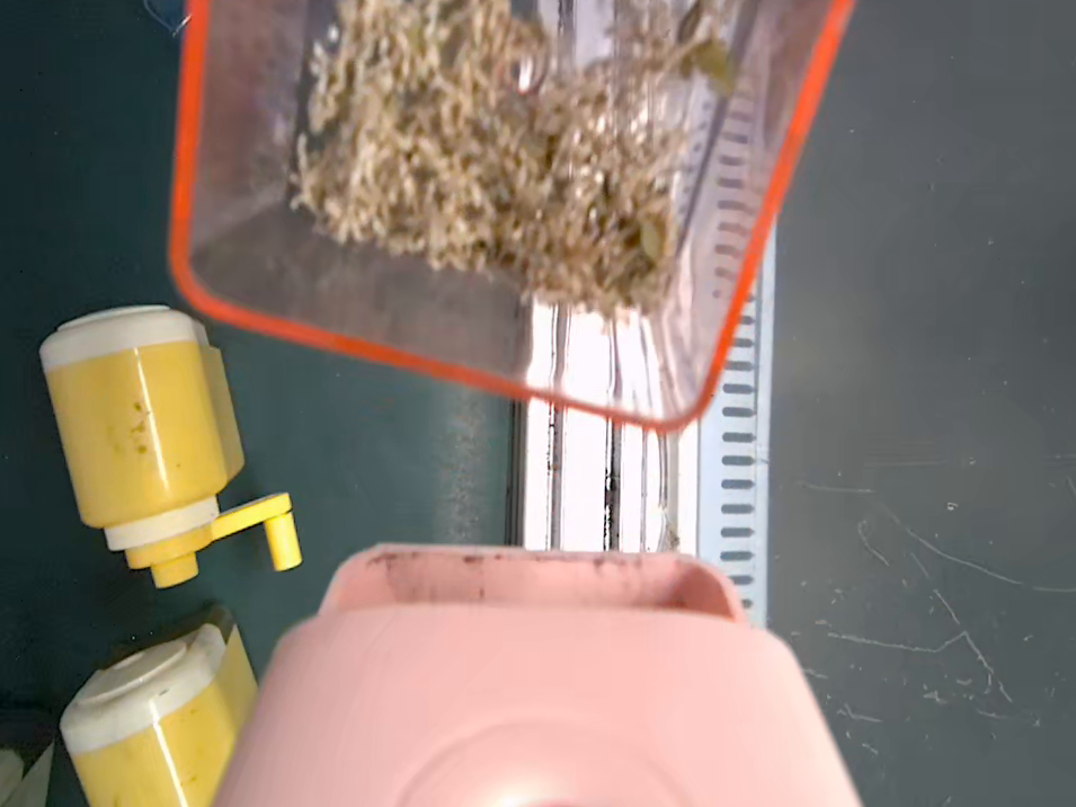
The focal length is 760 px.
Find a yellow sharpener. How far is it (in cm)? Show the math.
Position in the image: (136, 382)
Opposite edges: (134, 306), (196, 554)
Size in pixels = √((196 − 134)² + (554 − 306)²) = 256 px
Physical size ≈ 7.9 cm
Depth = focal length × physical size / size in pixels = 760 × 7.9 / 256 = 23.5 cm
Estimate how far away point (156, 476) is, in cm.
24.1
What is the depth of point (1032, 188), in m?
0.43
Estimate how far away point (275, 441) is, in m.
0.33
